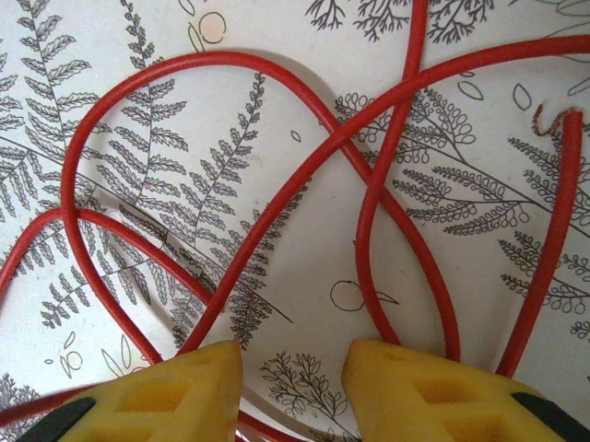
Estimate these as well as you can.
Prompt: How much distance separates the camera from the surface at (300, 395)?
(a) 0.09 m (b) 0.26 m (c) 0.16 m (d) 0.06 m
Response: (a)

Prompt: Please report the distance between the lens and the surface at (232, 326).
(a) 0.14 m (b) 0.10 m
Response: (b)

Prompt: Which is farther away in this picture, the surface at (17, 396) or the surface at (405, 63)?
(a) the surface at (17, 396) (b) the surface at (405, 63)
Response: (a)

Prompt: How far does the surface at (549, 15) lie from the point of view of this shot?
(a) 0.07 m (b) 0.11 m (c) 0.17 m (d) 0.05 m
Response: (a)

